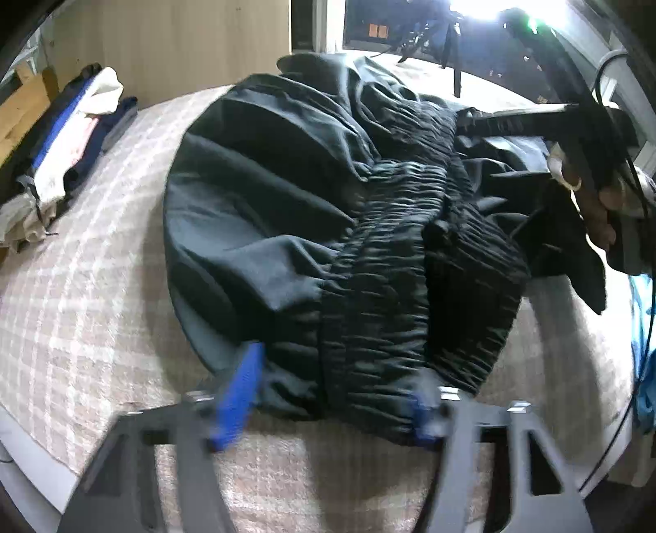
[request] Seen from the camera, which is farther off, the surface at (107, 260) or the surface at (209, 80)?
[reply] the surface at (209, 80)
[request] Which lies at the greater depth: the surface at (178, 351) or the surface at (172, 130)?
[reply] the surface at (172, 130)
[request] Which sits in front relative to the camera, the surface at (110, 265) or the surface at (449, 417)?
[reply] the surface at (449, 417)
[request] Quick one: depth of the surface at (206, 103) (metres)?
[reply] about 0.300 m
